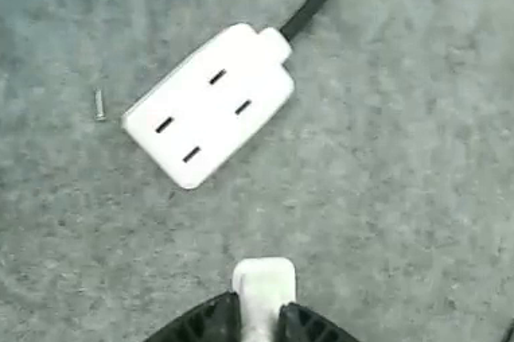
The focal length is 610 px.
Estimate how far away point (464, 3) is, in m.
0.23
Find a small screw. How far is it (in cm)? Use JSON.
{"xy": [98, 104], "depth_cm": 19.4}
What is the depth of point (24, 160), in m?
0.19
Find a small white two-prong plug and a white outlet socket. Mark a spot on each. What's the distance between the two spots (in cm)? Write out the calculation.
Small white two-prong plug: at (263, 290), depth ~ 14.7 cm
White outlet socket: at (211, 104), depth ~ 18.6 cm
Offset across the image ~ 5.6 cm
Depth offset = 18.6 - 14.7 = 3.9 cm
Distance = sqrt(offset across the image**2 + depth offset**2) = sqrt(5.6**2 + 3.9**2) = 6.8 cm
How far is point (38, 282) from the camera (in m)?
0.20
